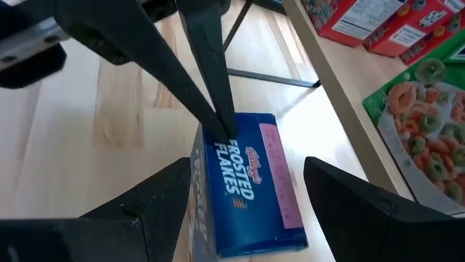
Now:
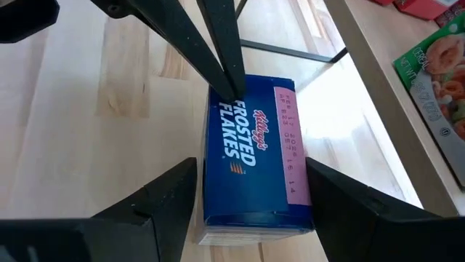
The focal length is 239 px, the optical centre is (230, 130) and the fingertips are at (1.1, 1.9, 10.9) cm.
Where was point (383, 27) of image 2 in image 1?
[354, 68]
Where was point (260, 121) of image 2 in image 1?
[252, 157]
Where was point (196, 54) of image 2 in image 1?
[192, 102]
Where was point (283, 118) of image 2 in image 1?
[271, 152]
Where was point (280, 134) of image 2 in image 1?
[270, 167]
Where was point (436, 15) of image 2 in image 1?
[399, 53]
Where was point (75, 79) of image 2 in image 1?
[71, 110]
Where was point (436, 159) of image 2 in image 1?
[402, 189]
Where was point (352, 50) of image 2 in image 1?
[327, 89]
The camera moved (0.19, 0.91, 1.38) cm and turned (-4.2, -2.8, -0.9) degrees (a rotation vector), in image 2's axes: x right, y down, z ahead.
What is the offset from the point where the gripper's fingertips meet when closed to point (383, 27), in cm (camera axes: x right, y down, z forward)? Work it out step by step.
In image 1: (354, 68)
Lens distortion: small
Corrected for the turn = (354, 68) rotated by (4.2, 2.8, 0.9) degrees = (373, 49)
Disparity in y = 49 - 27 = 22 px
Pixels from centre = 49 - 130 = -81 px
Depth = (focal length * move down - pixels from centre * move ahead) / disparity = (239 * 0.91 - (-81) * 1.38) / 22 = (217.49 - (-111.78)) / 22 = 329.27 / 22 = 15.0 cm
Right of the camera ≈ 9.7 cm
Down from the camera ≈ -6.6 cm
From the fingertips = (right, down, depth) - fingertips = (9.7, -6.6, 15.0) - (1.1, 1.9, 10.9) = (8.6, -8.5, 4.1) cm
Between the fingers? no
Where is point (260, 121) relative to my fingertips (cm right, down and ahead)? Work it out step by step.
In image 1: (252, 157)
Lens distortion: small
Corrected for the turn = (252, 157) rotated by (4.2, 2.8, 0.9) degrees = (263, 140)
Disparity in y = 140 - 121 = 19 px
Pixels from centre = 140 - 130 = 10 px
Depth = (focal length * move down - pixels from centre * move ahead) / disparity = (239 * 0.91 - 10 * 1.38) / 19 = (217.49 - 13.8) / 19 = 203.69 / 19 = 10.7 cm
Right of the camera = (x - centre x) * depth / focal length = (260 - 230) * 10.7 / 239 = 1.3 cm
Down from the camera = (y - centre y) * depth / focal length = (121 - 130) * 10.7 / 239 = -0.4 cm
From the fingertips = (right, down, depth) - fingertips = (1.3, -0.4, 10.7) - (1.1, 1.9, 10.9) = (0.2, -2.3, -0.2) cm
Between the fingers? no
